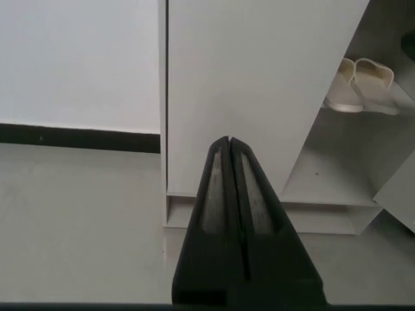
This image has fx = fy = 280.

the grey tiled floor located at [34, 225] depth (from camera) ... 0.707 m
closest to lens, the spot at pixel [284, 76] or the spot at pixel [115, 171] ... The spot at pixel [284, 76]
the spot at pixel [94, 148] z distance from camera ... 0.896 m
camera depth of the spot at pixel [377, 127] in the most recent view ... 0.716 m
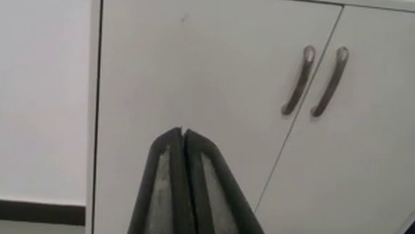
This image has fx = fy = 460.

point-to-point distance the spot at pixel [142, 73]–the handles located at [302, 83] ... 0.191 m
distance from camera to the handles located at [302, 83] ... 0.568 m
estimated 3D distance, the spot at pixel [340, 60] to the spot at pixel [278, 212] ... 0.289 m
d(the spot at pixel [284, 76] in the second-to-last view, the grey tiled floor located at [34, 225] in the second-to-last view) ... 0.688 m
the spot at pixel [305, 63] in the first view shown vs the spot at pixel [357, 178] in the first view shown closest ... The spot at pixel [305, 63] in the first view shown
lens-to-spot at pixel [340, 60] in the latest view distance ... 0.560 m
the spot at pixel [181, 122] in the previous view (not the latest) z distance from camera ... 0.478 m
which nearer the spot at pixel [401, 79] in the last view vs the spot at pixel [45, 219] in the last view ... The spot at pixel [401, 79] in the last view
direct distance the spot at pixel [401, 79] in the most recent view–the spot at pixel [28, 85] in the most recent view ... 0.653 m
